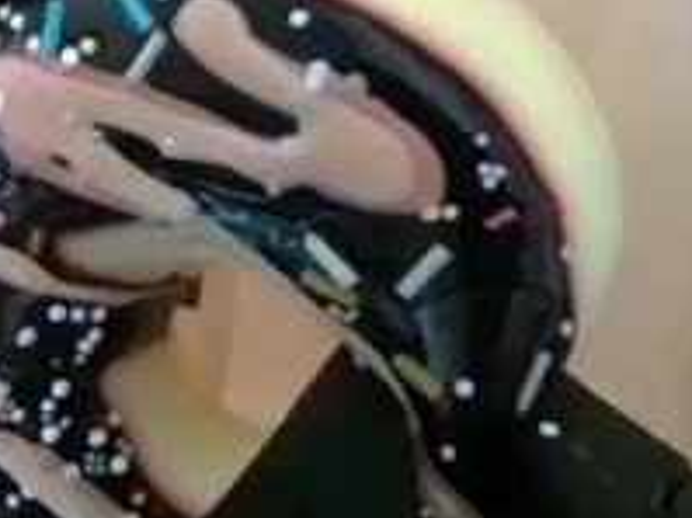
**Depth reading at the spot at x=130, y=425, in inches? No need to be exact. Leave out the unit.**
4

**Is the separation between the spot at x=26, y=457 and the camera under 7.5 inches?**
yes

**is the spot at x=488, y=147 further away than 6.2 inches from cam**
no

**Find the real distance, not the image one, between the spot at x=485, y=446 and the spot at x=224, y=231. [inches] No need to be exact. Leave out the unit.**
1

**Less than 2.3 inches from the camera: is that where the spot at x=179, y=39 is?**
no

**Quick one: depth of the spot at x=485, y=446, in inches? No need to be exact. Leave out the unit.**
3

**From this vantage point, how far off is the spot at x=363, y=220, in inches? No need to be exact. Leave out the unit.**
3

